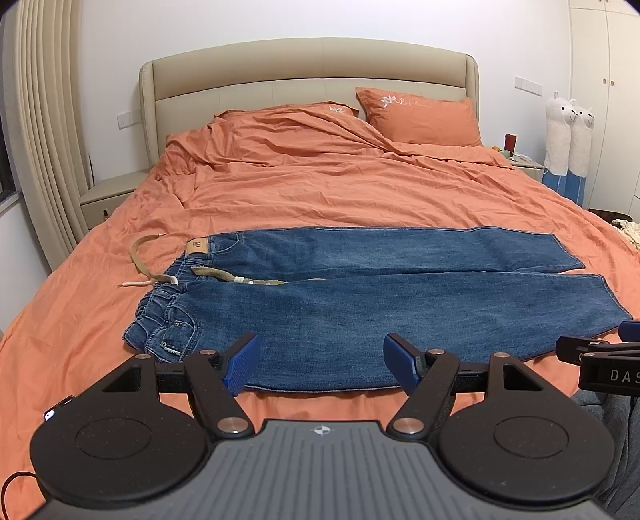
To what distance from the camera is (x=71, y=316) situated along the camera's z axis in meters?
0.41

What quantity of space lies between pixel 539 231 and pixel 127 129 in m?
2.05

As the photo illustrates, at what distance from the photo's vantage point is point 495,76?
4.849 feet

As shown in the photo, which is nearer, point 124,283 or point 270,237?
point 124,283

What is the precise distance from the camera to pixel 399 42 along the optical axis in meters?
1.27

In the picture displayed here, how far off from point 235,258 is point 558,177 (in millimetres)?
2170

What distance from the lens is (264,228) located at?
67.8cm

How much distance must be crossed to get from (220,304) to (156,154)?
1373 millimetres

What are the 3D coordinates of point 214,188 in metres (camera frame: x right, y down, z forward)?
(-0.337, -0.258, 0.895)

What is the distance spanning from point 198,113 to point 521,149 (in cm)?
225.5

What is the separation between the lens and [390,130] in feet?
4.33

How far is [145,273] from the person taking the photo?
1.707 ft

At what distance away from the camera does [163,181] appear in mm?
1047

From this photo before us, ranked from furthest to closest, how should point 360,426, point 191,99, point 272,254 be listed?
point 191,99, point 272,254, point 360,426

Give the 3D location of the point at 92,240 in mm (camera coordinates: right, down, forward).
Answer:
(-628, -78, 646)

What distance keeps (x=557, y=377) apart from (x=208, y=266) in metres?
0.63

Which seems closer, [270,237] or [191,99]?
[270,237]

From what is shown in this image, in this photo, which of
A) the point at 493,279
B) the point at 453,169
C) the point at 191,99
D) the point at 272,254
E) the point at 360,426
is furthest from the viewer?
the point at 191,99

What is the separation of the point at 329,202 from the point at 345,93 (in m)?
0.97

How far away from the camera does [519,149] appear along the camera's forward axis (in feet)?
5.80

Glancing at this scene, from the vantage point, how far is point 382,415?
30.6 cm

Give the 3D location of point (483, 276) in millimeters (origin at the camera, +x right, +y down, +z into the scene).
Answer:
(304, 15, 486)

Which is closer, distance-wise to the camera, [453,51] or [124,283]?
[124,283]
